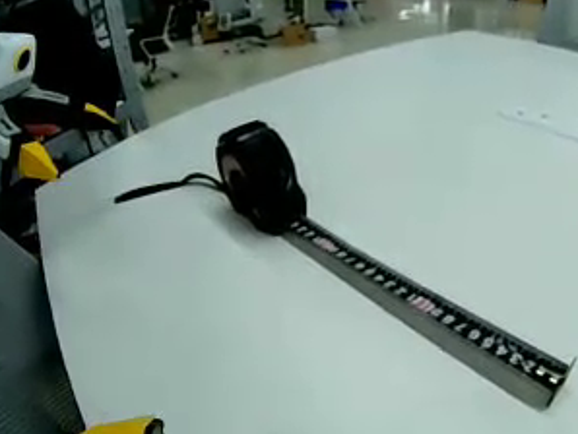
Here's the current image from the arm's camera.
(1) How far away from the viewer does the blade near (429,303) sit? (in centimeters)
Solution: 24.6 cm
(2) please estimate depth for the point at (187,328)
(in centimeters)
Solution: 28.2 cm
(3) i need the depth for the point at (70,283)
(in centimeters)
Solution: 36.9 cm
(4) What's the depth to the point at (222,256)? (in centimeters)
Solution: 34.8 cm
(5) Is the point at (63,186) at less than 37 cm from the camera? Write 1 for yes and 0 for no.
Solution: 0
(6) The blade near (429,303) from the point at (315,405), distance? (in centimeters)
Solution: 9.8 cm
